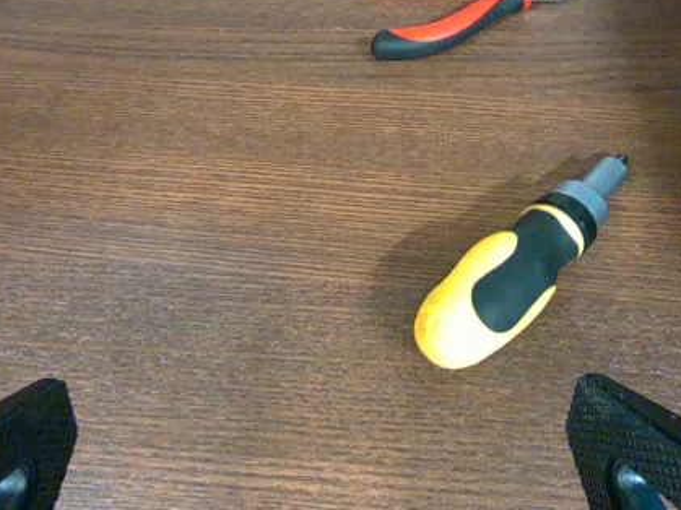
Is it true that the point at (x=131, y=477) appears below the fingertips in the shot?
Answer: Yes.
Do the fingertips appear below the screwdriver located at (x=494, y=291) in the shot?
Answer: Yes.
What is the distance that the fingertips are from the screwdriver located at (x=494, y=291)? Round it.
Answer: Roughly 9 centimeters.
